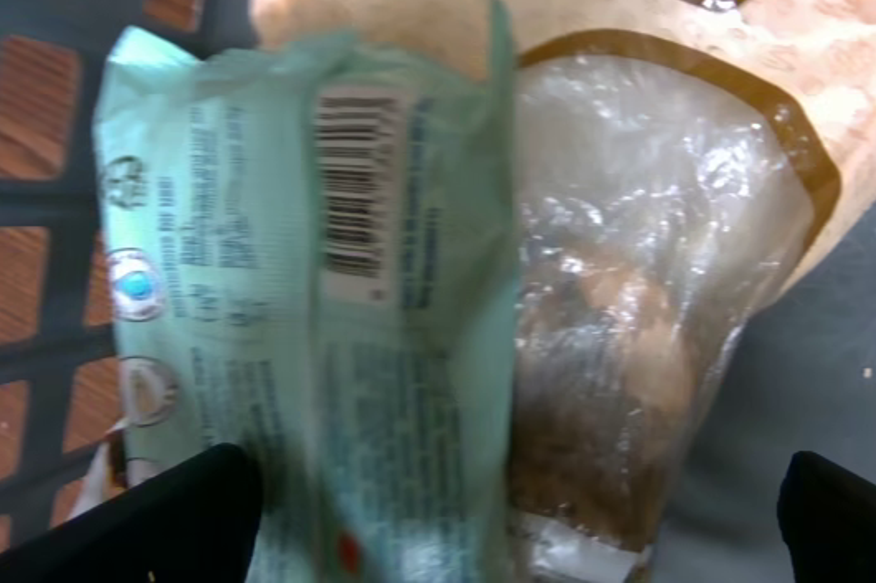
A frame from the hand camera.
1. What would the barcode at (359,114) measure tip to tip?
2.9 centimeters.
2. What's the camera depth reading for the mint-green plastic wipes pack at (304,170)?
7.6 centimeters or so.
